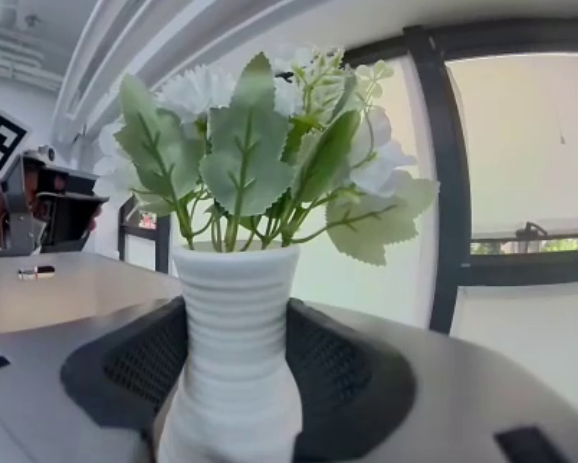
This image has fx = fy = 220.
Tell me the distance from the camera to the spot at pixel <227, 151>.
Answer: approx. 7.2 centimeters
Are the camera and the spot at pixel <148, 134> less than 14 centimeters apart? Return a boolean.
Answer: true
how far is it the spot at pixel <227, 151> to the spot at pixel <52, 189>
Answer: approx. 23.3 centimeters
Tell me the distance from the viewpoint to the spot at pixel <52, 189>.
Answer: approx. 14.2 centimeters
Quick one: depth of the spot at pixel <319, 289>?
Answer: approx. 96.7 centimeters
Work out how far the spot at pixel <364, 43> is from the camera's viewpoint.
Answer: approx. 70.1 centimeters
